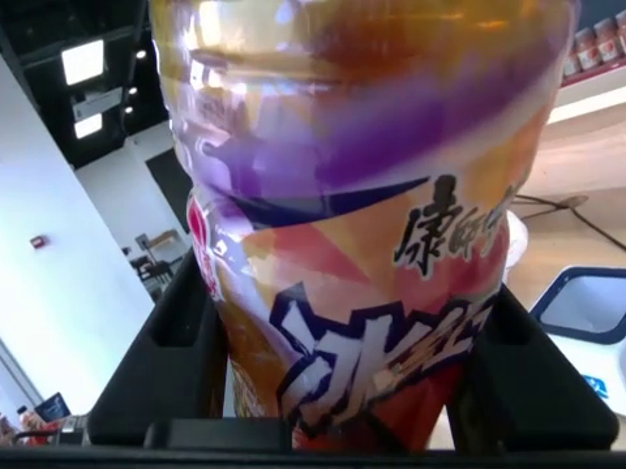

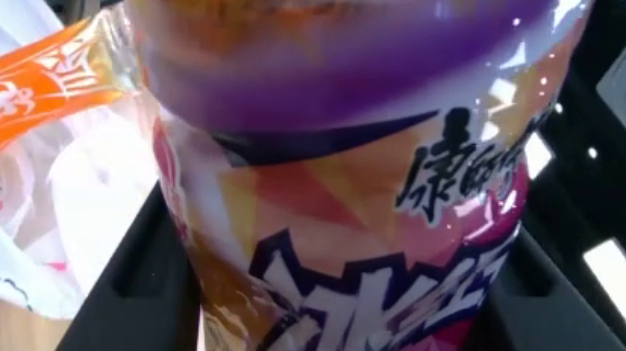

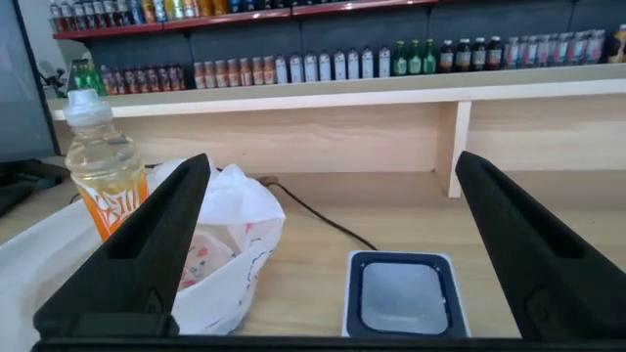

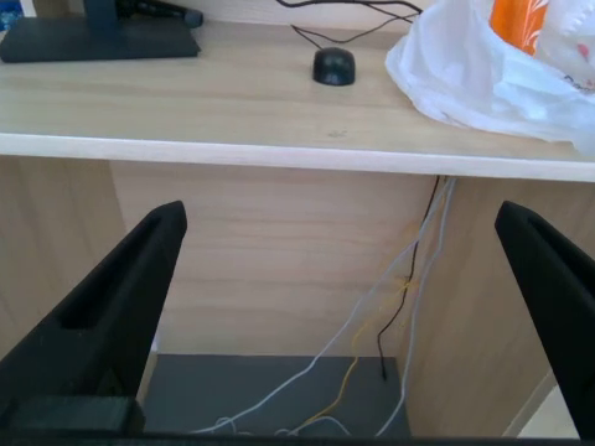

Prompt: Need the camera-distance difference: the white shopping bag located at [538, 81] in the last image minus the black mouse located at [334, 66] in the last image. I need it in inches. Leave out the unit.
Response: -6.9

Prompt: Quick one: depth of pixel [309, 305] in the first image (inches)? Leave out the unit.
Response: 2.8

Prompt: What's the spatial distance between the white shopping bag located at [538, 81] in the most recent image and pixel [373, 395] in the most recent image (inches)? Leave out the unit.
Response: 41.6

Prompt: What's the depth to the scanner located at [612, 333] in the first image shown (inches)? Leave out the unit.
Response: 13.5

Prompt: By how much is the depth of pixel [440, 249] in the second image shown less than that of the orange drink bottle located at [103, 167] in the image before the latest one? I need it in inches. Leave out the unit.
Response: 9.8

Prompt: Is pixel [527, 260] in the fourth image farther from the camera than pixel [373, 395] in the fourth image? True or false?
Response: false

